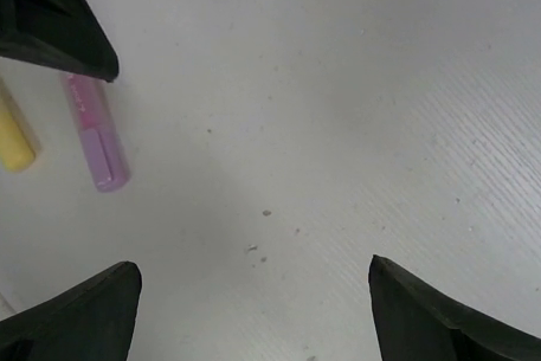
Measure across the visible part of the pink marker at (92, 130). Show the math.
Physical size ~ 2.5 cm
Opposite edges: (79, 134), (113, 124)
Apparent size = sqrt((113 - 79)**2 + (134 - 124)**2) = 35 px
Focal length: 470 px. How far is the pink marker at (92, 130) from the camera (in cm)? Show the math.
Depth = focal length * physical size / apparent size = 470 * 2.5 / 35 = 33.6 cm
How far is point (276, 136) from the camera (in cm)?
32.2
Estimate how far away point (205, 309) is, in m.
0.34
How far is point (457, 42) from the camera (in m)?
0.29
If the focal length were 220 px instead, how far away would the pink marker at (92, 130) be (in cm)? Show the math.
Depth = focal length * physical size / apparent size = 220 * 2.5 / 35 = 15.7 cm
